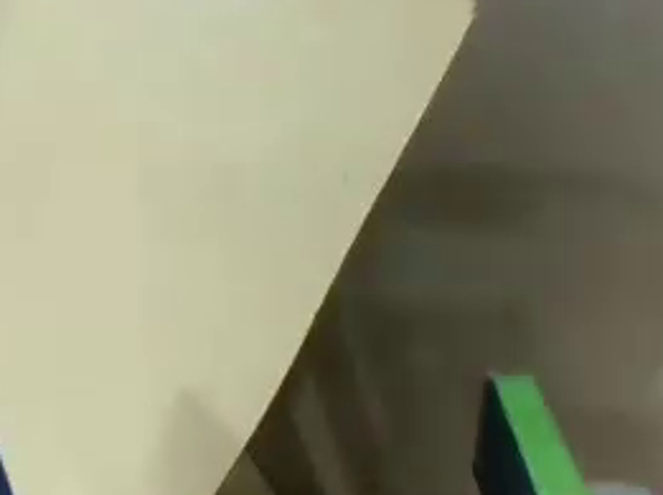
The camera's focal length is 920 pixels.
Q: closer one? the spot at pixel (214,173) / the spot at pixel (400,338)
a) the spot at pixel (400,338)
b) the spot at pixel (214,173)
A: b
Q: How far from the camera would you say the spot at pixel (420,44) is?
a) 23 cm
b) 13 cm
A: b
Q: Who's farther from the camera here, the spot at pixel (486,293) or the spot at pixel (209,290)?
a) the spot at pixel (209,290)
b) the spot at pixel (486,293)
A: b
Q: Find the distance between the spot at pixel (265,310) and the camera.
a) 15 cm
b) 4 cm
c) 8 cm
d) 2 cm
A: a
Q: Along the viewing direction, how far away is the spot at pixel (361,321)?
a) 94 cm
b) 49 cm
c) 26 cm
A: c
